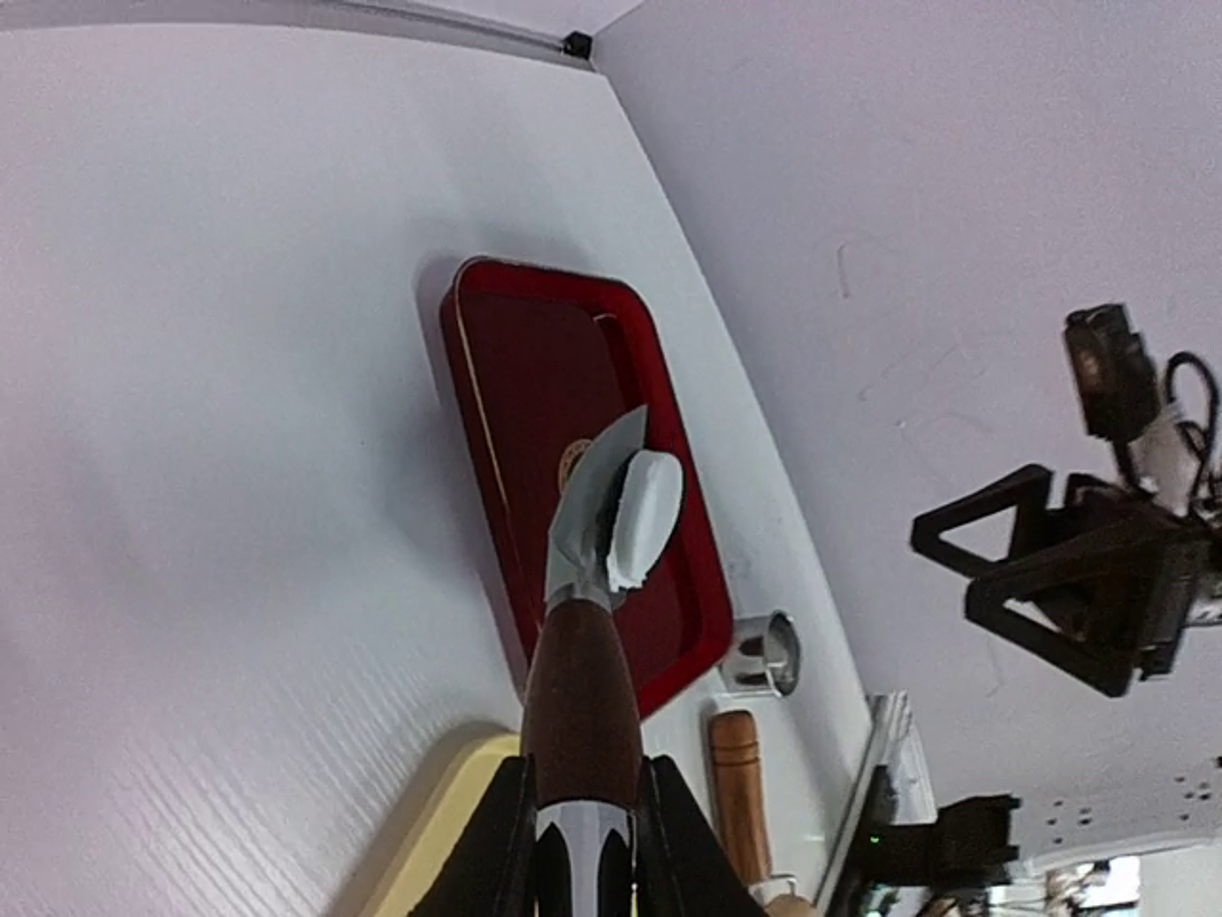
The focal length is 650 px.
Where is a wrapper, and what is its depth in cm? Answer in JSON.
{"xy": [646, 520], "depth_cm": 24.8}
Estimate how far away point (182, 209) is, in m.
0.206
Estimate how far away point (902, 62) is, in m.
0.420
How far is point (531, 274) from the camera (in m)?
0.339
